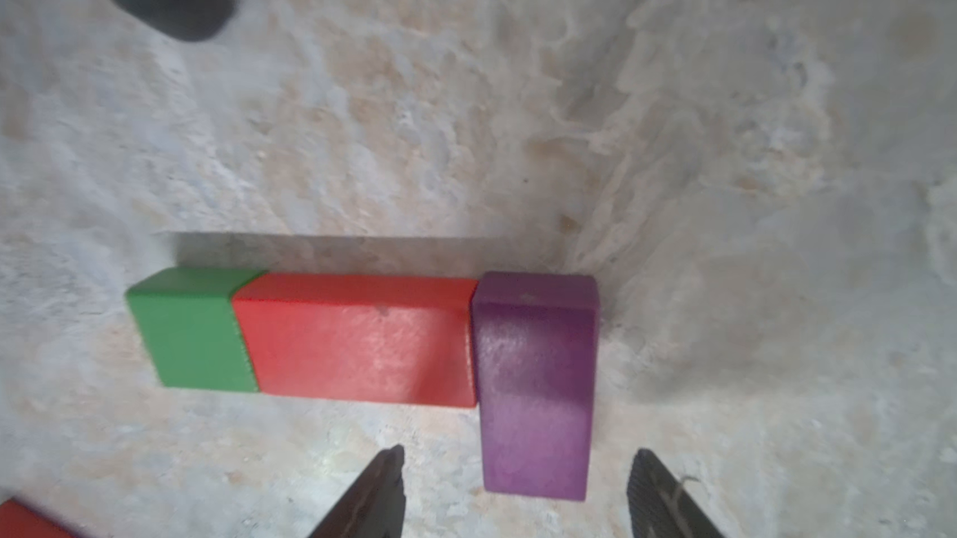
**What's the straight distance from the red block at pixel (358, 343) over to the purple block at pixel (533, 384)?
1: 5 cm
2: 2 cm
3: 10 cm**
1

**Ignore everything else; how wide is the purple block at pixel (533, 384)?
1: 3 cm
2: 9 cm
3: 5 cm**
1

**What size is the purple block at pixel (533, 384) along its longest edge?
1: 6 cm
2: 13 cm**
1

